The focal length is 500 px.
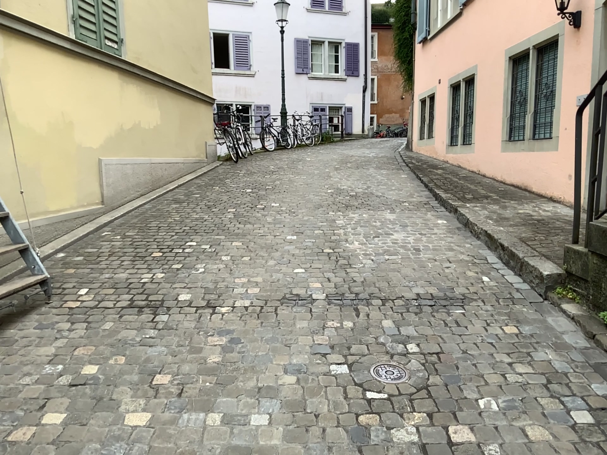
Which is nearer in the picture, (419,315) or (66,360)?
(66,360)

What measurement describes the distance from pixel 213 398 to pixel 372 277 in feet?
5.92

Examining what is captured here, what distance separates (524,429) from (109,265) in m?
3.16

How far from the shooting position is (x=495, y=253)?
423 cm

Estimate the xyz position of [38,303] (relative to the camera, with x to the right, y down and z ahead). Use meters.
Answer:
(-1.69, 0.49, 3.28)

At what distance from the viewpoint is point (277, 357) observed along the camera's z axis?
2629mm

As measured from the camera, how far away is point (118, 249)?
4422 millimetres

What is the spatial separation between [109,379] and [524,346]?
2168 mm

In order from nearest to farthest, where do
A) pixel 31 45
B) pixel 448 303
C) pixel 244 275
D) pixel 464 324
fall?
pixel 464 324 → pixel 448 303 → pixel 244 275 → pixel 31 45

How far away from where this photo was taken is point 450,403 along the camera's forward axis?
226cm

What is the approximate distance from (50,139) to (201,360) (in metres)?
2.94

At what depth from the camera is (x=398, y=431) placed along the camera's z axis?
2.08 metres

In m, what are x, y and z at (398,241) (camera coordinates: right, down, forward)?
(0.93, 0.13, 4.69)

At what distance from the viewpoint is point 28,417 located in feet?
7.00

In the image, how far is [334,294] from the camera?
347 centimetres

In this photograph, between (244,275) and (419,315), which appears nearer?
(419,315)

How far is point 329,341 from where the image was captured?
2807 mm

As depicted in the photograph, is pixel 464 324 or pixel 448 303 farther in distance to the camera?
pixel 448 303

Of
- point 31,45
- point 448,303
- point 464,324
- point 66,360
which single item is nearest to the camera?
point 66,360

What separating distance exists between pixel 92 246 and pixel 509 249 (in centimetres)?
355

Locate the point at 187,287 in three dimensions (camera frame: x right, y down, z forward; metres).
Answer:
(-0.79, 0.42, 3.57)

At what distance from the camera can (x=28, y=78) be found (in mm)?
4246

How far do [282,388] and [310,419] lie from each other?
0.26 m
